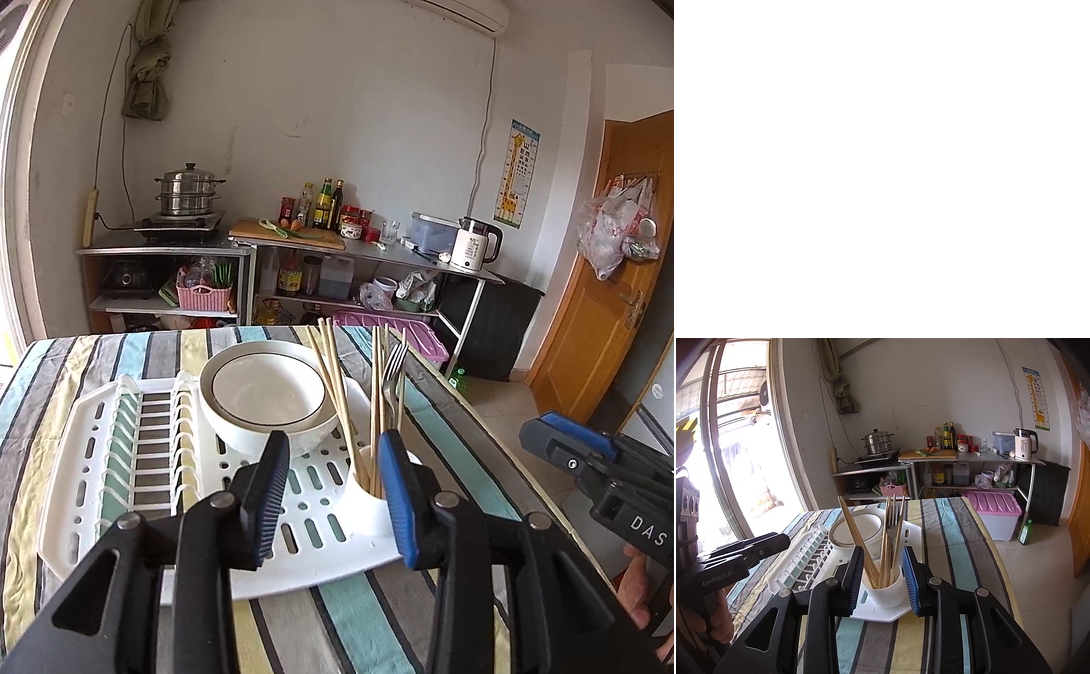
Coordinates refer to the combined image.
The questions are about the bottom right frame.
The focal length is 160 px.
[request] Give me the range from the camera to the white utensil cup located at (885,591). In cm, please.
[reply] 21.4 centimetres
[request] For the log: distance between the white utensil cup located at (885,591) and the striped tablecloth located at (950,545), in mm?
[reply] 215 millimetres
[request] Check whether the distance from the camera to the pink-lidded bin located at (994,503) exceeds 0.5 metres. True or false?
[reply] True
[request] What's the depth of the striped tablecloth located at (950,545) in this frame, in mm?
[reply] 354 millimetres
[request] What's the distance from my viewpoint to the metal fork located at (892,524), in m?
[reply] 0.264 metres
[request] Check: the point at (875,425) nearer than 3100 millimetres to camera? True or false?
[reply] True
